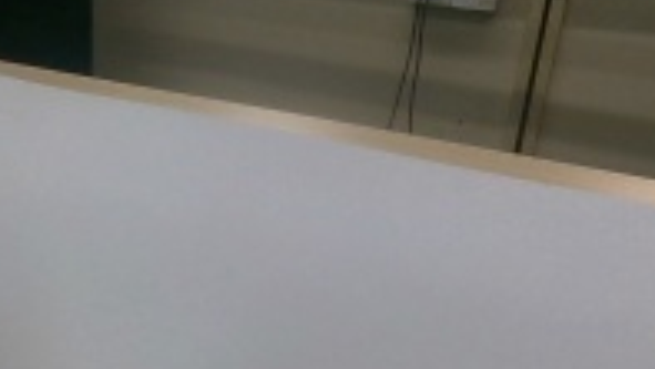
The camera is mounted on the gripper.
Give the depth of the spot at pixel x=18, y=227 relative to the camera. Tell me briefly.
Maybe 34 cm.
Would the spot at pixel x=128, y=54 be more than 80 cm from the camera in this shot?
Yes.
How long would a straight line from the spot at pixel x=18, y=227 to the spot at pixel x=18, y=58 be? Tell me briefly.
That's roughly 103 cm.
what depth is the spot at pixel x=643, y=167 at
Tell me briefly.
Roughly 150 cm.
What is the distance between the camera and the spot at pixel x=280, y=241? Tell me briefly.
Roughly 35 cm from the viewpoint.
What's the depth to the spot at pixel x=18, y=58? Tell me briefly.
Somewhere near 125 cm.
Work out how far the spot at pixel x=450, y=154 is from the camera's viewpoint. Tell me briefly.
Its depth is about 54 cm.
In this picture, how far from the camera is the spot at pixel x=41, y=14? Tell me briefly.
Approximately 130 cm.
